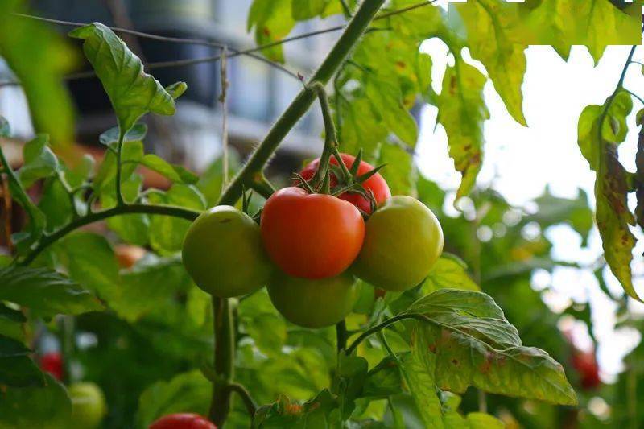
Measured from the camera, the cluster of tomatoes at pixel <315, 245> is 69 centimeters away.
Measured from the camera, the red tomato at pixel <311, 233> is 69 centimeters away.
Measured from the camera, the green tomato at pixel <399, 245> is 71 centimeters away.
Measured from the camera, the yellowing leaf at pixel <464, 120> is 86 centimeters away.
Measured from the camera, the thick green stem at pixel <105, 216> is 84 centimeters away.
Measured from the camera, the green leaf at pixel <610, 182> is 74 centimeters away.
